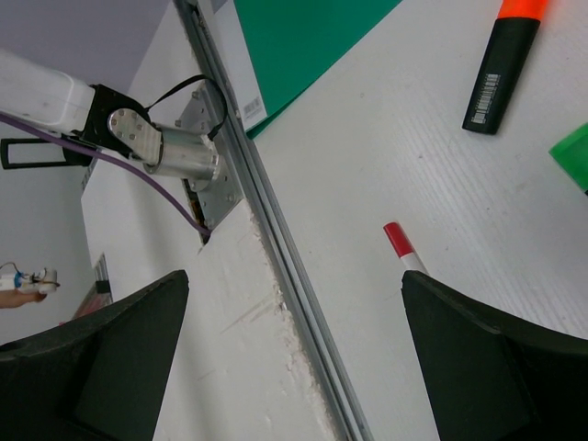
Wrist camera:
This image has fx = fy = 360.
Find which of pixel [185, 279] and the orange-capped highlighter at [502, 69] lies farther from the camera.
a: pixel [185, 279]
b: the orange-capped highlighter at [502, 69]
b: the orange-capped highlighter at [502, 69]
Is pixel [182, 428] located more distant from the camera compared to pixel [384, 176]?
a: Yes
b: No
a: Yes
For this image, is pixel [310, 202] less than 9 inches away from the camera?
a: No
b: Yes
a: No
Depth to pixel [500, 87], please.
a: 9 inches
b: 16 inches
a: 9 inches
